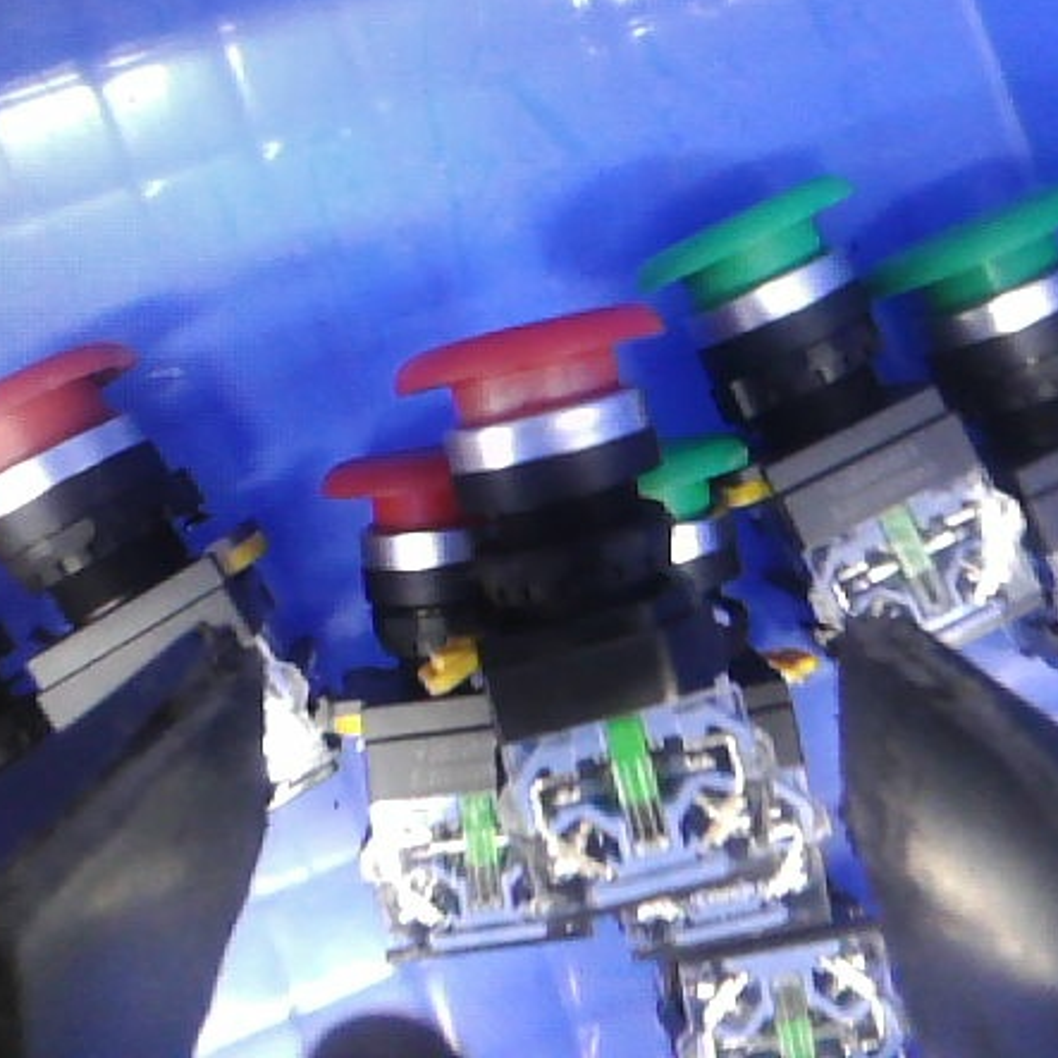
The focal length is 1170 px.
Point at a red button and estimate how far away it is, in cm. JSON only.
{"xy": [29, 411], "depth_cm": 16.8}
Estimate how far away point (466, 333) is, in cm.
20.6
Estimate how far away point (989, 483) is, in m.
0.185
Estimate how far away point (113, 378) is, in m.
0.182
